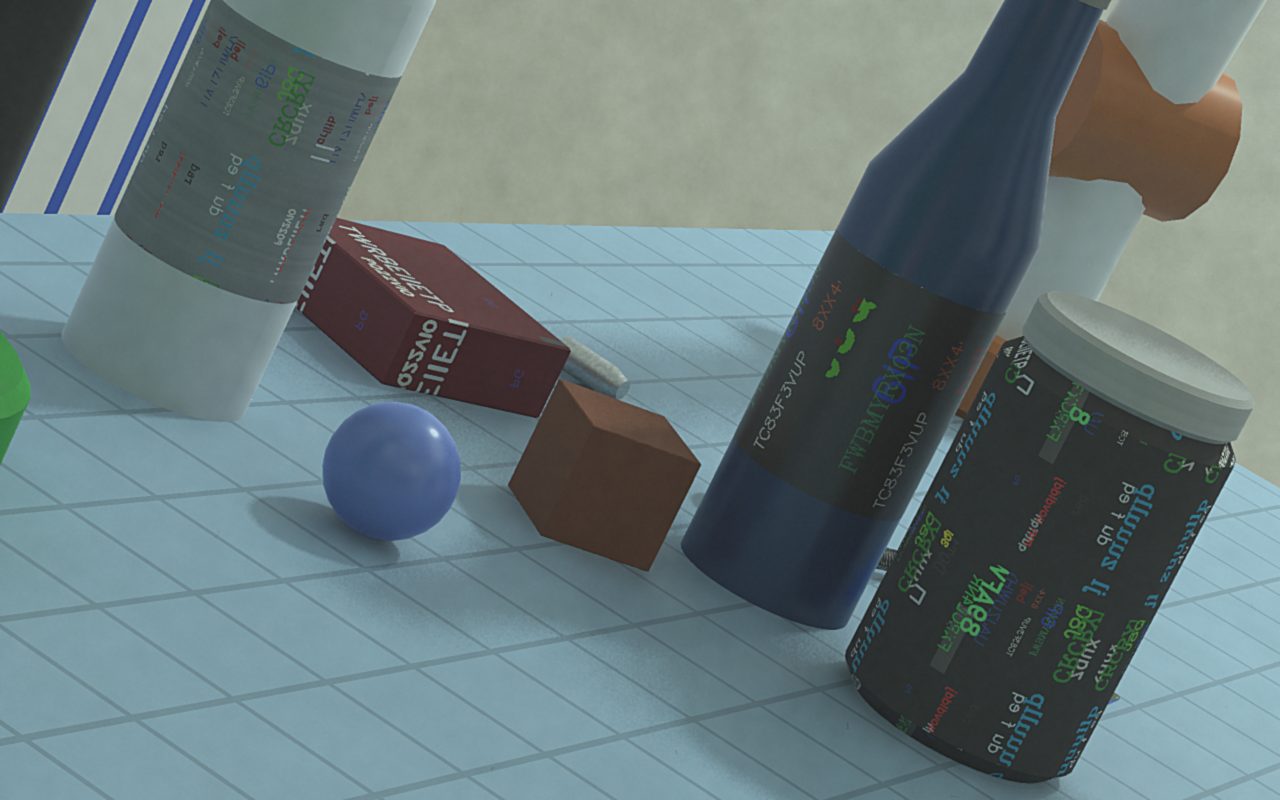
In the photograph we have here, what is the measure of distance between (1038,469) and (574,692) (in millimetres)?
167

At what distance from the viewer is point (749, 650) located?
1.218 metres

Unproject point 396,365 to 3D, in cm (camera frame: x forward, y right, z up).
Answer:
(130.5, -7.9, 1.1)

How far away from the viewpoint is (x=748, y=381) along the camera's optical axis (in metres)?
1.543

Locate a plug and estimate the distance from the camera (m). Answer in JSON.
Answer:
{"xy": [594, 370], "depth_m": 1.417}

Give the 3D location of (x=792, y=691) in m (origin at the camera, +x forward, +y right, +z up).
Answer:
(1.199, 0.046, -0.087)

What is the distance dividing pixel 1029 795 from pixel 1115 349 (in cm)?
14.0

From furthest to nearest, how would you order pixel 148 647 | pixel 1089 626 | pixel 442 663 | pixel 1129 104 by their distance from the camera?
pixel 1129 104, pixel 1089 626, pixel 442 663, pixel 148 647

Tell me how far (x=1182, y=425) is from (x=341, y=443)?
248mm

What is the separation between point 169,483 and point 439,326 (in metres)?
0.208

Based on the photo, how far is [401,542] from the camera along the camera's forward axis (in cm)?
116.1

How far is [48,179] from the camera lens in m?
1.919

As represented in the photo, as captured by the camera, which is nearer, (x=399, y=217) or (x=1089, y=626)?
(x=1089, y=626)

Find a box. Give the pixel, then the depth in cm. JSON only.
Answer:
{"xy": [429, 321], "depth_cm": 130.4}

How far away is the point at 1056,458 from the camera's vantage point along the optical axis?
1.181 meters

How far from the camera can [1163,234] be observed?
359.2 centimetres

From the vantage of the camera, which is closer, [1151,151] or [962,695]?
[962,695]

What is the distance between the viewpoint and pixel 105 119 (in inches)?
76.13

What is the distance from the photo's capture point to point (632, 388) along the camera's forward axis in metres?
1.451
